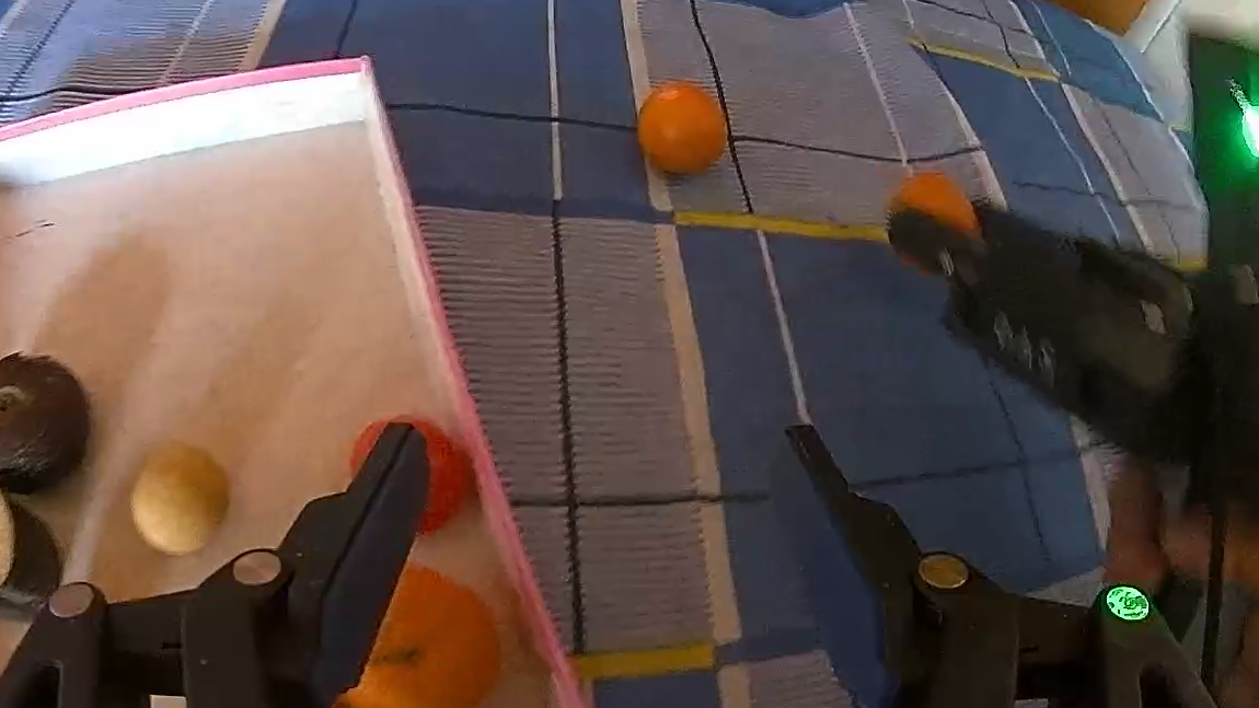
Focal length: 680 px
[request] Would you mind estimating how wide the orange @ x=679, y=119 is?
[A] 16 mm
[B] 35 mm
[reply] [B]
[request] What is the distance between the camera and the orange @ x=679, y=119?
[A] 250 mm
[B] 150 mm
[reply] [A]
